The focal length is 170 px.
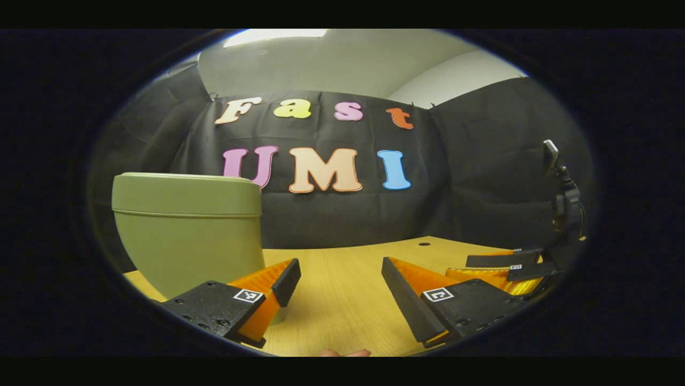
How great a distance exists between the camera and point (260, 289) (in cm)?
8.2

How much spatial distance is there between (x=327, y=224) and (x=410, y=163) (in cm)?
62.9

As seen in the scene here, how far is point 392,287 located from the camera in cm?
11.0

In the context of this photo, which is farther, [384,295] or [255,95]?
[255,95]

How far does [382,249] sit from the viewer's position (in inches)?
28.41

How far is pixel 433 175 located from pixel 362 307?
3.188 feet

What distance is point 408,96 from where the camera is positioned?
62.59 inches

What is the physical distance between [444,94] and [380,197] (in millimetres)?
1265

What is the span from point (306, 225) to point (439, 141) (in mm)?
1095

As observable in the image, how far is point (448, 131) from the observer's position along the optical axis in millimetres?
937

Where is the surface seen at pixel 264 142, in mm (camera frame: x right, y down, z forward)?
(-412, -319, 782)

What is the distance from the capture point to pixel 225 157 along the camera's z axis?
725mm

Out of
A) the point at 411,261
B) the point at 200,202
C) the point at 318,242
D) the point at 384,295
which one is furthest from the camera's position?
the point at 318,242

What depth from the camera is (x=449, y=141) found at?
36.83 inches

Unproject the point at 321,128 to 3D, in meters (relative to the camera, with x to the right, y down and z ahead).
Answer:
(-0.117, -0.426, 0.862)

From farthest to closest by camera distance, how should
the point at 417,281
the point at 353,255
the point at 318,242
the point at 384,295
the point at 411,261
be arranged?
1. the point at 318,242
2. the point at 353,255
3. the point at 411,261
4. the point at 384,295
5. the point at 417,281

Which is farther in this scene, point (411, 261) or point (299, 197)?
point (299, 197)

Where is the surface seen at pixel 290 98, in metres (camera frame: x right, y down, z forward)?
(-0.325, -0.695, 0.860)

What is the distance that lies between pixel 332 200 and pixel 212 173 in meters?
0.679

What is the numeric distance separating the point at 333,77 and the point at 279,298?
246.7cm

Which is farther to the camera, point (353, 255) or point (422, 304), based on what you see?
point (353, 255)

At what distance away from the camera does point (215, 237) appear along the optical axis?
13.2 centimetres

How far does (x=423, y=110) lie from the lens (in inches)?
41.20
